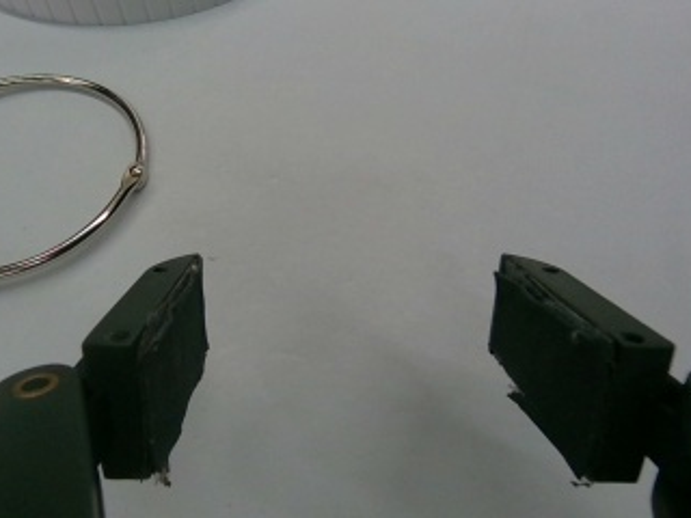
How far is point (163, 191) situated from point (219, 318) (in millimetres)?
51

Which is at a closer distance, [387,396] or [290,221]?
[387,396]

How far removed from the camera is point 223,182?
0.510ft

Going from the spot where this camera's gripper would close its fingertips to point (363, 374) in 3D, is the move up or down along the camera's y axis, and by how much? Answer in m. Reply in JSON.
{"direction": "down", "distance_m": 0.025}

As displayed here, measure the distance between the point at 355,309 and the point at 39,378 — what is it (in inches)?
3.43

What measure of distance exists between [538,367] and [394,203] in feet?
0.28

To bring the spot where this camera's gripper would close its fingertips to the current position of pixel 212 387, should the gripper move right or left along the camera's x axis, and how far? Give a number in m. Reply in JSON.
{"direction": "left", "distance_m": 0.035}

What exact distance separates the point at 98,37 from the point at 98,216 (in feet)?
0.32

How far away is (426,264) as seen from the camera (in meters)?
0.15

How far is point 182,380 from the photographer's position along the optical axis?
80 mm

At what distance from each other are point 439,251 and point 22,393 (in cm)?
11.8

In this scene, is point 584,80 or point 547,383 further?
point 584,80

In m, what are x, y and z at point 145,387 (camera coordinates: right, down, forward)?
(-0.029, 0.018, 0.065)

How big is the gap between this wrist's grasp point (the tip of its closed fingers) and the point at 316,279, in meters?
0.03

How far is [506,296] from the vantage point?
0.305 feet

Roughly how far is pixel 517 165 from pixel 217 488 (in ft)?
0.47

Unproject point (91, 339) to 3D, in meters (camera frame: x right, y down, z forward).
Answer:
(-0.036, 0.012, 0.064)

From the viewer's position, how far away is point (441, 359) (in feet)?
0.43

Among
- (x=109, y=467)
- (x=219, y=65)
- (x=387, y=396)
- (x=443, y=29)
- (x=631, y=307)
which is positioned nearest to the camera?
(x=109, y=467)

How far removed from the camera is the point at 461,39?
0.21 m

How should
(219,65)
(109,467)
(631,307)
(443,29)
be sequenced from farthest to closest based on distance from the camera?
(443,29) → (219,65) → (631,307) → (109,467)

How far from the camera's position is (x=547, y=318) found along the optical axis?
0.08 m

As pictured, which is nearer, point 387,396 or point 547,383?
point 547,383

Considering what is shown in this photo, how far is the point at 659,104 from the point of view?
0.20 metres

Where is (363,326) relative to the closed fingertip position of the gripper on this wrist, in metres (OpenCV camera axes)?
(0.005, 0.013, 0.022)

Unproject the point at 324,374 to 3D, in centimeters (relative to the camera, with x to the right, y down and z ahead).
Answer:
(-0.6, 3.1, 12.6)

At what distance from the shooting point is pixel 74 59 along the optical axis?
18.0cm
